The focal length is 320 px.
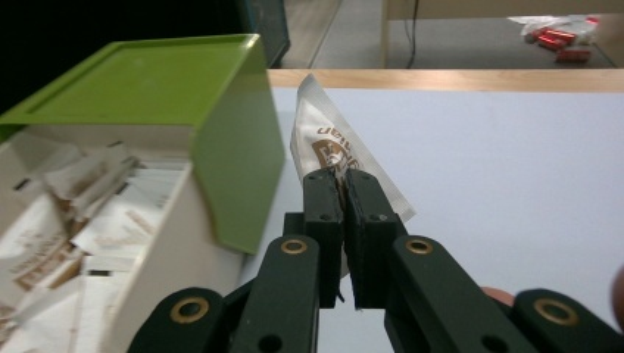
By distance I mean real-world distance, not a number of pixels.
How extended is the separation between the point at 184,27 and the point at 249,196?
3.875ft

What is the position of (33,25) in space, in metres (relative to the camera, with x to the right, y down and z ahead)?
(-0.676, -0.370, 0.775)

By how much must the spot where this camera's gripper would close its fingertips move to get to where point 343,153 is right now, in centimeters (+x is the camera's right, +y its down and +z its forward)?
(0.5, -1.8, 2.0)

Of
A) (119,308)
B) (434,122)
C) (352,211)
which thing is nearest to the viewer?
(352,211)

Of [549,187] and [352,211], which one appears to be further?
[549,187]

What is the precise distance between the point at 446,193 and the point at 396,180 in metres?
0.044

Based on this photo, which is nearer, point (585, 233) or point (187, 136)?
point (187, 136)

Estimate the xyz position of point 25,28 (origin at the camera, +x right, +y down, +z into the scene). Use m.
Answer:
(-0.682, -0.357, 0.762)

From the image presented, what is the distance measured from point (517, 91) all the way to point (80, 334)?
1.459 feet

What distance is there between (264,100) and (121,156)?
0.112 meters

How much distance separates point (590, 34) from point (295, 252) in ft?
7.024

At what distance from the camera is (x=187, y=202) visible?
0.160 m

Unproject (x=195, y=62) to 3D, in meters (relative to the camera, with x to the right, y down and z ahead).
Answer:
(-0.083, -0.083, 0.228)

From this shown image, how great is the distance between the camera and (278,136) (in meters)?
0.303

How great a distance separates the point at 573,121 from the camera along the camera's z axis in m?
0.319

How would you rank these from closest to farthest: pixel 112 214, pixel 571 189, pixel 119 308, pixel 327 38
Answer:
pixel 119 308
pixel 112 214
pixel 571 189
pixel 327 38

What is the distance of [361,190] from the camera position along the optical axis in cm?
9.3

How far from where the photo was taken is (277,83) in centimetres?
46.1

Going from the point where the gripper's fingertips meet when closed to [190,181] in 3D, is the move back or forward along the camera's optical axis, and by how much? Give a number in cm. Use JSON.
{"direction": "forward", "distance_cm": 4.9}

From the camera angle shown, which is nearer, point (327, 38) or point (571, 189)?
point (571, 189)

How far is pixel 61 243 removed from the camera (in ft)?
0.683

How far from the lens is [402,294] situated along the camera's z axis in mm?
71

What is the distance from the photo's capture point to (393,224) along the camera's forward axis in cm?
7.8

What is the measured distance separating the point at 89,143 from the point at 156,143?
55 millimetres

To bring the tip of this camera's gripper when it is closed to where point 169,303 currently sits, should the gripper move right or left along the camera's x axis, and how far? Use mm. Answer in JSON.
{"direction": "left", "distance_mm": 35}

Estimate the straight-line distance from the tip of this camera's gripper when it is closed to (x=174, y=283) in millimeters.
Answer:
95

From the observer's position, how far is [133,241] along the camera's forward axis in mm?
193
